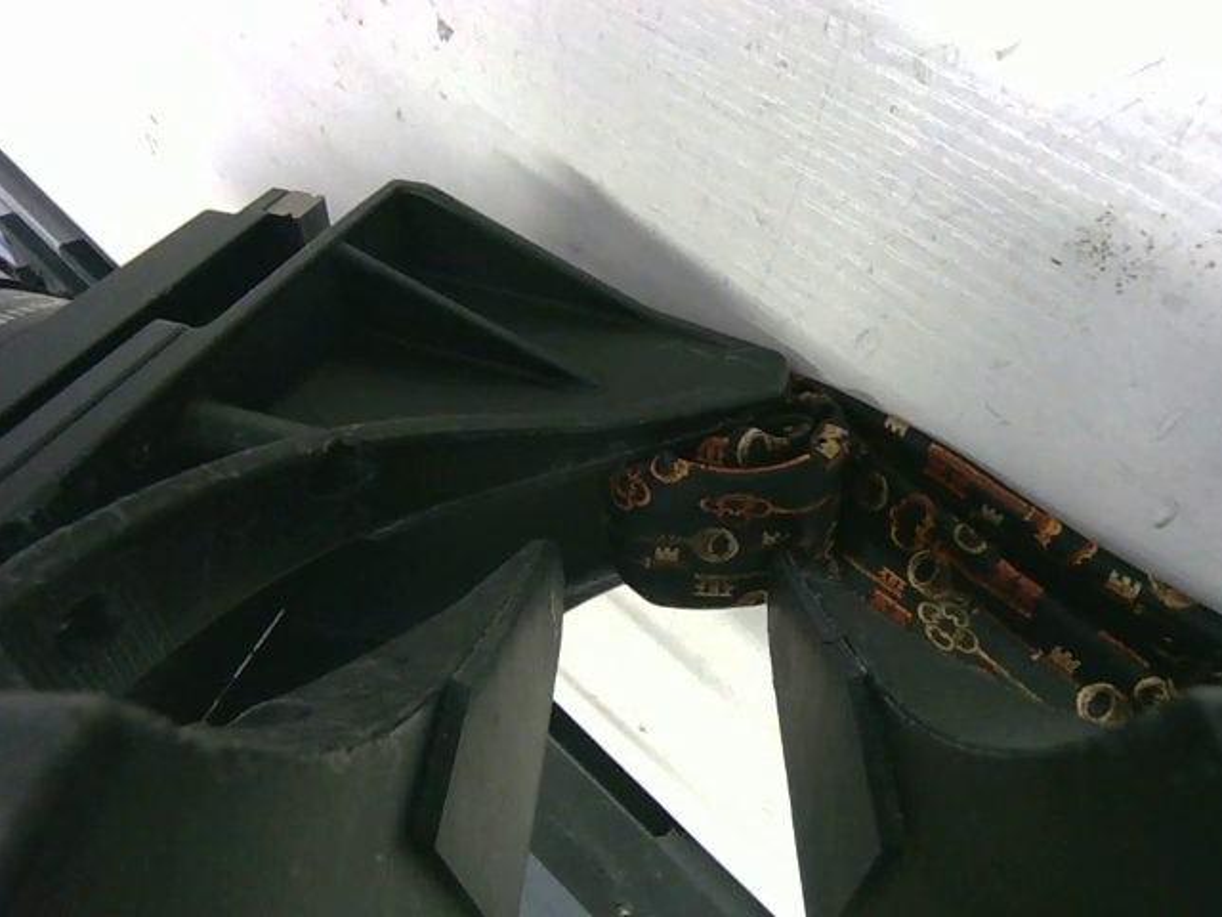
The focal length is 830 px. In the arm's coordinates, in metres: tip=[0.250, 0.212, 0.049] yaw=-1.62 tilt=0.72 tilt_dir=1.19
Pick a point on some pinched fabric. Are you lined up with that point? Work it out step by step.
Pinched fabric: at (823, 486)
Going straight down, the gripper lands at: (668, 553)
Error right in the image ≈ 0.018 m
Error up in the image ≈ 0.011 m
Image right, in the arm's axes = (cos(yaw), sin(yaw)) = (cos(-1.62), sin(-1.62)) = (-0.049, -0.999)
Image up, in the arm's axes = (-sin(yaw), cos(yaw)) = (0.999, -0.049)
Move = error right × image right + error up × image up = 0.018 × (-0.049, -0.999) + 0.011 × (0.999, -0.049) = (0.010, -0.019) m
Goal = tip + move = (0.250, 0.212) + (0.010, -0.019) = (0.260, 0.193) m
Distance to move = √(0.010² + (-0.019)²) = 0.021 m
Lined up (within 0.02 m)? 0.021 ≥ 0.02, so no
